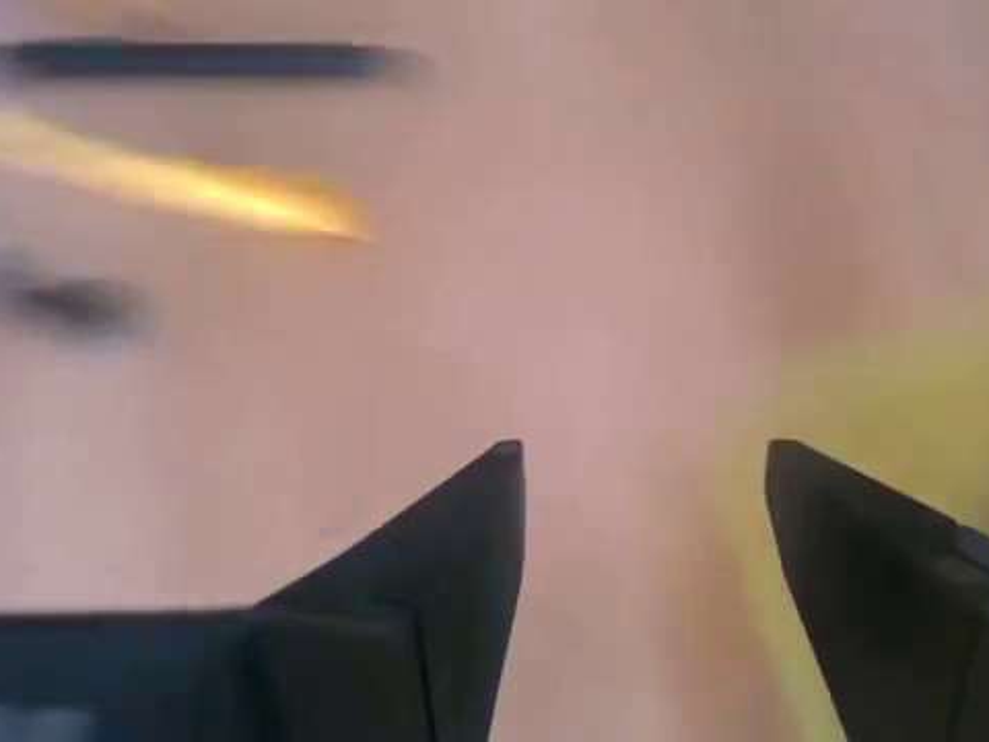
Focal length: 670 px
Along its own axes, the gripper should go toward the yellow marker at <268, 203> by eleven centimetres to the left and three centimetres up.
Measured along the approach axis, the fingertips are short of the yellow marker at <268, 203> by twelve centimetres.
